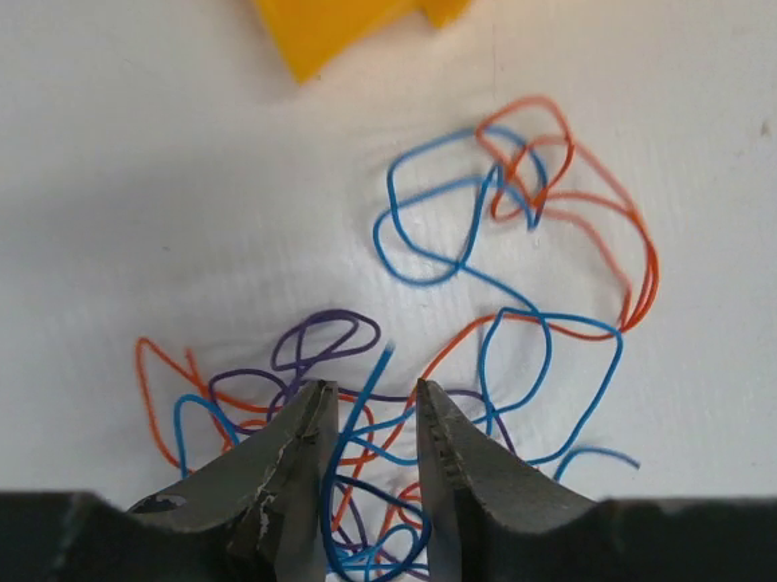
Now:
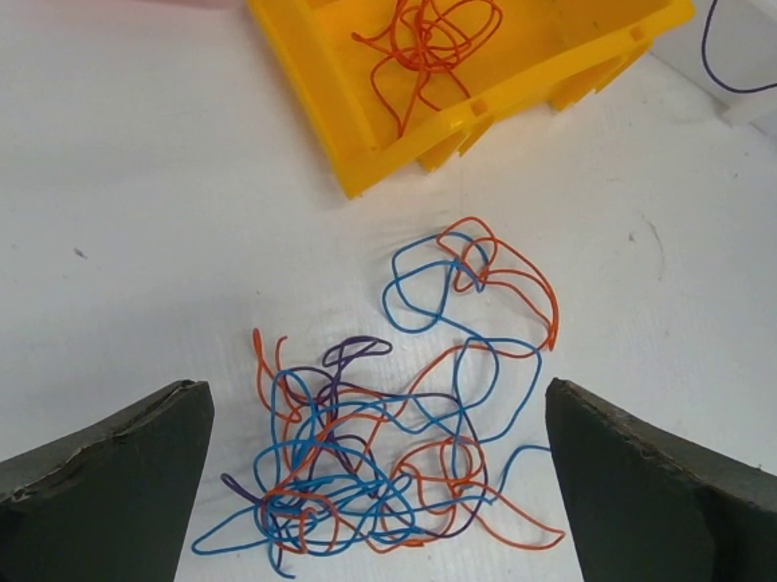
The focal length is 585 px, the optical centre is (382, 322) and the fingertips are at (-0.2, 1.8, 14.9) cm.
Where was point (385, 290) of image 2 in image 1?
[377, 222]
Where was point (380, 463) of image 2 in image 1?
[367, 515]
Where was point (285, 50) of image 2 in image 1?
out of view
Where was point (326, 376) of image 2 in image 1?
[278, 383]
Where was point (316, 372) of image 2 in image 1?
[262, 376]
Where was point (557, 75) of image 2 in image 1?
out of view
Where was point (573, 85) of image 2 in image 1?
out of view
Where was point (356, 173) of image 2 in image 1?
[306, 34]
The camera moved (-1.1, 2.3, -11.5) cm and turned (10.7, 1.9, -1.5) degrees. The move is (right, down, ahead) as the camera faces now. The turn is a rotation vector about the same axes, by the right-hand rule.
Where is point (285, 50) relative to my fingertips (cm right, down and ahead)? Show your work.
Same point in image 1: out of view, so can't triangulate
Estimated depth ≈ 27.8 cm
Right of the camera = (x - centre x) · depth / focal length = (285 - 382) · 27.8 / 585 = -4.6 cm
Down from the camera = (y - centre y) · depth / focal length = (50 - 322) · 27.8 / 585 = -12.9 cm
From the fingertips = (right, down, depth) - fingertips = (-4.6, -12.9, 27.8) - (-0.2, 1.8, 14.9) = (-4.4, -14.7, 12.9) cm
Between the fingers? no
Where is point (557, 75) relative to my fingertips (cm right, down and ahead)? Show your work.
Same point in image 1: out of view, so can't triangulate
Estimated depth ≈ 25.6 cm
Right of the camera = (x - centre x) · depth / focal length = (557 - 382) · 25.6 / 585 = 7.7 cm
Down from the camera = (y - centre y) · depth / focal length = (75 - 322) · 25.6 / 585 = -10.8 cm
From the fingertips = (right, down, depth) - fingertips = (7.7, -10.8, 25.6) - (-0.2, 1.8, 14.9) = (7.9, -12.6, 10.7) cm
Between the fingers? no
